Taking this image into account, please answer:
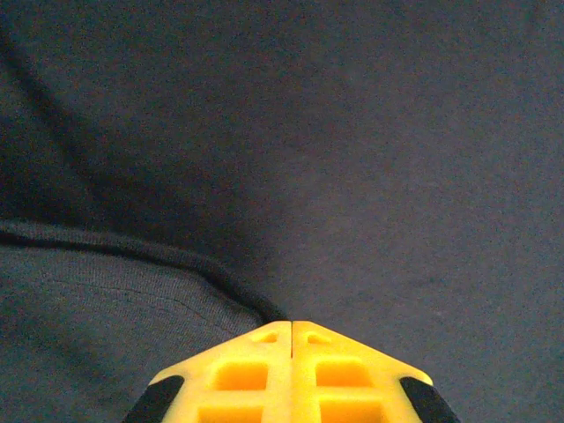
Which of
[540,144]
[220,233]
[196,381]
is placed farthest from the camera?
[540,144]

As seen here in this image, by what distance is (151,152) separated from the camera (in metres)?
0.118

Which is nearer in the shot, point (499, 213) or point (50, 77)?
point (50, 77)

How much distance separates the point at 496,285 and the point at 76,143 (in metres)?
0.202

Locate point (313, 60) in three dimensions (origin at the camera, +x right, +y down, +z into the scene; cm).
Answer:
(1.0, -5.4, 12.3)

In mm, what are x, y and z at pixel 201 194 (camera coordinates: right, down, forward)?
(-31, -7, 127)

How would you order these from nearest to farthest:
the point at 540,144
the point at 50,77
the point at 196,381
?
the point at 196,381
the point at 50,77
the point at 540,144

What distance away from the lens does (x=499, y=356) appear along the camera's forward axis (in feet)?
0.654

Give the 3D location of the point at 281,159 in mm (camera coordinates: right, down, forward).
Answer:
(-2, -20, 131)

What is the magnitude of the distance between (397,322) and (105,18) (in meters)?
0.172

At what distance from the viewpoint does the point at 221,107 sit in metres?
0.120

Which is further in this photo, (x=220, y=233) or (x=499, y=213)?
(x=499, y=213)

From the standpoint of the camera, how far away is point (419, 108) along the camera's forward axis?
0.455ft

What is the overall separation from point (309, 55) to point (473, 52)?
0.069 metres

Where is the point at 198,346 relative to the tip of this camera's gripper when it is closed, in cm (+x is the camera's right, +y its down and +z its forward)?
(-3.5, 1.7, 4.0)

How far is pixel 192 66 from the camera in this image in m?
0.113

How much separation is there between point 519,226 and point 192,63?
0.554 feet

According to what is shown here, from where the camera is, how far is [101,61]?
0.107 metres

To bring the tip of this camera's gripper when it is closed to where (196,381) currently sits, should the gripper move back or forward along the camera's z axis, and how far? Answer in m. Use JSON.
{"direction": "back", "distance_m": 0.031}

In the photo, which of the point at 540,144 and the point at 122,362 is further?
the point at 540,144

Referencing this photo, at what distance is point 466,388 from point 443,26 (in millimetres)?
193

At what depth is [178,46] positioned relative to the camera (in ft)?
0.363

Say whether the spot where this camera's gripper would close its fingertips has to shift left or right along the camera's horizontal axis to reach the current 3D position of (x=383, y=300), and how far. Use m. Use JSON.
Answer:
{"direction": "right", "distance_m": 0.045}

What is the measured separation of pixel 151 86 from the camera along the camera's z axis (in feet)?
0.369

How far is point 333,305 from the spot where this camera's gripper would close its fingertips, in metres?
0.069

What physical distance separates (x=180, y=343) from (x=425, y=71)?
14.2cm

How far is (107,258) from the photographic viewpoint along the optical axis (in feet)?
0.378
